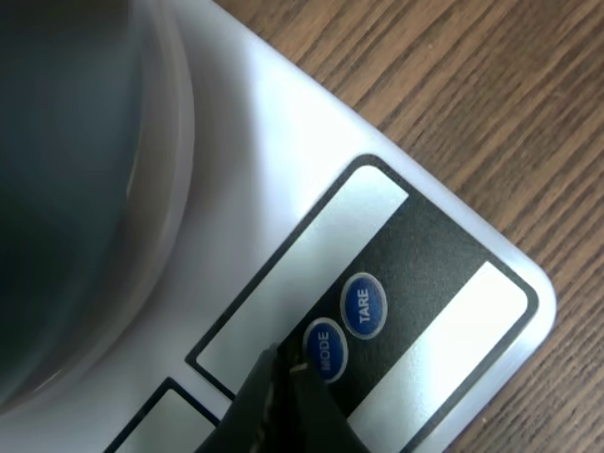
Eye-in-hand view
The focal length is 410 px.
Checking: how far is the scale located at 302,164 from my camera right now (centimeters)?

Roughly 9.9 centimeters.

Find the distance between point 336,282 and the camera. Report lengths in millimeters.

I'd estimate 98 millimeters.

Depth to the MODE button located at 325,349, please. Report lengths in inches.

I'd estimate 3.9 inches.

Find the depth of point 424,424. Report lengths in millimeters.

Its depth is about 98 millimeters.

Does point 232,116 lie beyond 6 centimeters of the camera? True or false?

True

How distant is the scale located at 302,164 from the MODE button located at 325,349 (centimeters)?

4.5 centimeters or so.

